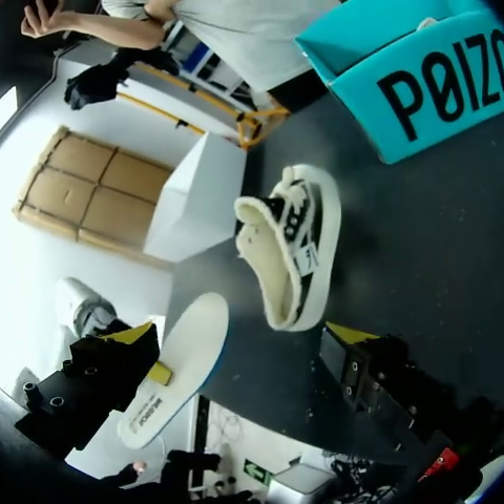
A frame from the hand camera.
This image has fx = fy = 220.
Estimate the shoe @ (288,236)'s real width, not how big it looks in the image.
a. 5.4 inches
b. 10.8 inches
a

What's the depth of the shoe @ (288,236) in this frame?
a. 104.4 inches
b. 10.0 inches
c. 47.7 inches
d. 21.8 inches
b

